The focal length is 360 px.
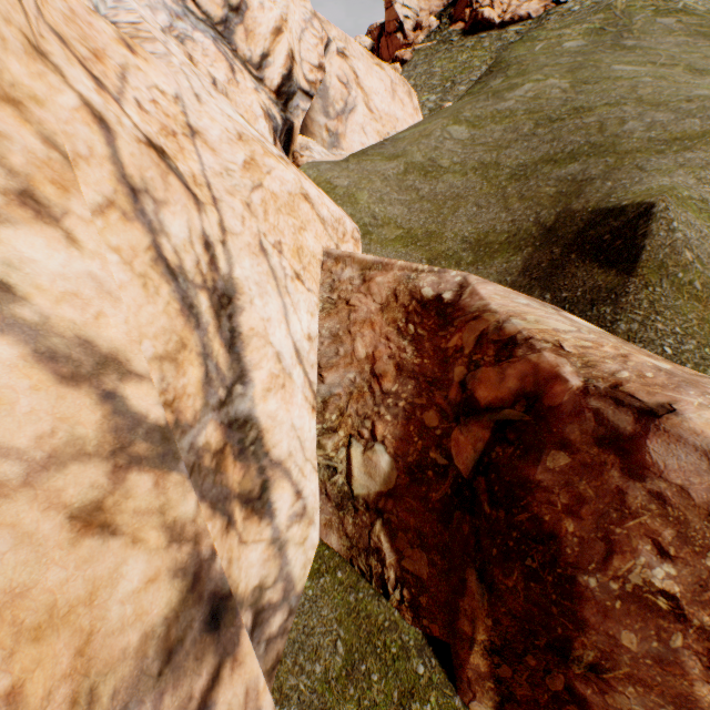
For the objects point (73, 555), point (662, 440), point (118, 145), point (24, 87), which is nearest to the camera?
point (73, 555)

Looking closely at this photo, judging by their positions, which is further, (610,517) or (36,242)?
(610,517)

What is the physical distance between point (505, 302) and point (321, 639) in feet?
16.5

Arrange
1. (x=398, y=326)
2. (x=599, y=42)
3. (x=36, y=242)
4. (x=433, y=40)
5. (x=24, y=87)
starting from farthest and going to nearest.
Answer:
(x=433, y=40)
(x=599, y=42)
(x=398, y=326)
(x=24, y=87)
(x=36, y=242)

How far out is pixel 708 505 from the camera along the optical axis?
9.14ft

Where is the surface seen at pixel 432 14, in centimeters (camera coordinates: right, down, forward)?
(1206, -5319, 5553)

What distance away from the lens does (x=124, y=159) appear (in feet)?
11.5

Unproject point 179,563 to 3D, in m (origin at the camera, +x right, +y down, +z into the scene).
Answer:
(-1.18, 1.40, 2.39)

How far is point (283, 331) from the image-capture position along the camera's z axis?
19.2 ft

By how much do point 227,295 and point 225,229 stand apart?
1048 millimetres

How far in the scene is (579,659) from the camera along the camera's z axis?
300 cm

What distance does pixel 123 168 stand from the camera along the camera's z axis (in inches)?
137

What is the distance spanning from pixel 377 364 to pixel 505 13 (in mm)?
61026

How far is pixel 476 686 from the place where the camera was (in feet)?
11.5

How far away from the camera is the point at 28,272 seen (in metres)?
2.14

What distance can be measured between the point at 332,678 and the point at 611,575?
324cm

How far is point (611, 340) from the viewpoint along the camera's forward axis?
4.62 meters

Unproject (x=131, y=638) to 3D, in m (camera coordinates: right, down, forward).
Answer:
(-1.23, 1.56, 1.95)

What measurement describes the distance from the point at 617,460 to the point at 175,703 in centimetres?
365

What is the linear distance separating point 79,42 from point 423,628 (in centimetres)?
738

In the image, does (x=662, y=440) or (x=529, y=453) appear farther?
(x=529, y=453)

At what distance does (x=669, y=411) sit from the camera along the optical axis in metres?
3.16

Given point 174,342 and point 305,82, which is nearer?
point 174,342
